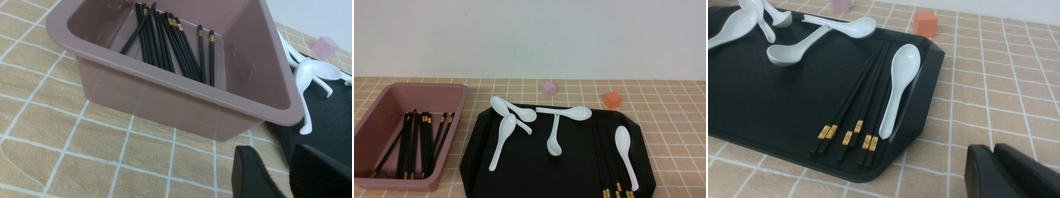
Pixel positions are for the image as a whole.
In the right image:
> Taking 0.1 meters as the threshold, is the black tray @ (925, 79) beyond it from the camera?
yes
> Estimate how far from the lens the point at (998, 96) is. Tell me briefly.
The point at (998, 96) lies at roughly 0.340 meters from the camera.
> Report the depth value at the point at (787, 60). Tell me briefly.
The camera is separated from the point at (787, 60) by 0.356 meters.
> Along the viewing direction, how far away is the point at (1014, 141)? Tell me briefly.
In this image, the depth of the point at (1014, 141) is roughly 0.284 meters.
> Not the pixel distance, the real one: how far is the point at (787, 60) from the black tray @ (925, 79)? Tell me briefly.
The distance from the point at (787, 60) to the black tray @ (925, 79) is 0.197 meters.
> Can you tell how far the point at (852, 151) is from the camera? Tell me briefly.
The point at (852, 151) lies at roughly 0.260 meters from the camera.
> How far is the point at (786, 156) from where the picture was taken? Tell me briefly.
The distance between the lens and the point at (786, 156) is 0.250 meters.
